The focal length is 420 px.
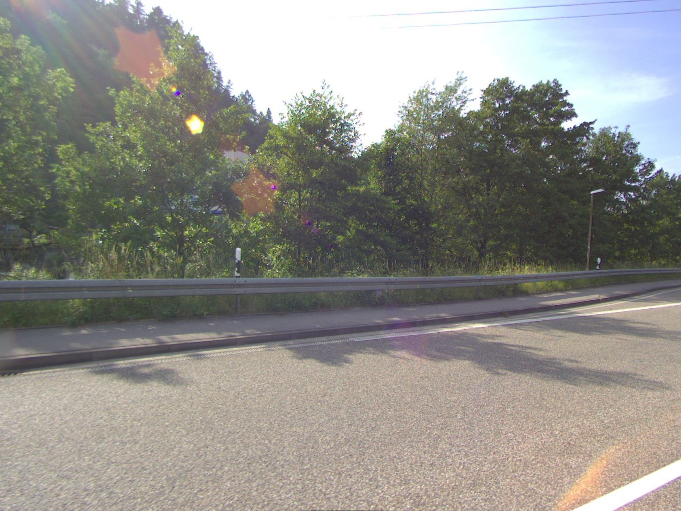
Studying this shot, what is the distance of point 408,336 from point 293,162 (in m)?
9.23

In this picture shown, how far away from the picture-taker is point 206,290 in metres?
8.14

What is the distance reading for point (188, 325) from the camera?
719 cm

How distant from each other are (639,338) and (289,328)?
6576 millimetres

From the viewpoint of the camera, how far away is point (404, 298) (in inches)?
429

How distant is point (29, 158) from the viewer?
53.3 ft

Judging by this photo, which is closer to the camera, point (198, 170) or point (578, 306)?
point (198, 170)

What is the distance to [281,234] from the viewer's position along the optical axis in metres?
13.4

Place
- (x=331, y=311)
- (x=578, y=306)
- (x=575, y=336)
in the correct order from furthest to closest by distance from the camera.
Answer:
(x=578, y=306)
(x=331, y=311)
(x=575, y=336)

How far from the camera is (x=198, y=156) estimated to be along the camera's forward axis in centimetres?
1206

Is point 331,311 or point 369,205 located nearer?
point 331,311

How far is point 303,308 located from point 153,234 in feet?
15.4

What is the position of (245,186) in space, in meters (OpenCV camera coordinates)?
(-2.92, -2.04, 12.92)

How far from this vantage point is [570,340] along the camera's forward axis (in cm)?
751

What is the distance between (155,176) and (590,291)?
1582cm

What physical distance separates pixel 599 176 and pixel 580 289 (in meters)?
15.3

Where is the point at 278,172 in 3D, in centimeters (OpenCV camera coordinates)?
(-185, -240, 1266)

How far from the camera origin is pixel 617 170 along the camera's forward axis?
89.6 ft

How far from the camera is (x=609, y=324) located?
928cm

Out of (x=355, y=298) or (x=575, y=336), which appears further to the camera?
(x=355, y=298)

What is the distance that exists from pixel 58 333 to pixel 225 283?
9.53ft

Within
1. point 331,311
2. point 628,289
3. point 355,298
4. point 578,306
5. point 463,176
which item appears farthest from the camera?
point 463,176

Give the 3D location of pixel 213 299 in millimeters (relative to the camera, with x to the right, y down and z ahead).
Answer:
(-2553, 840, 8429)
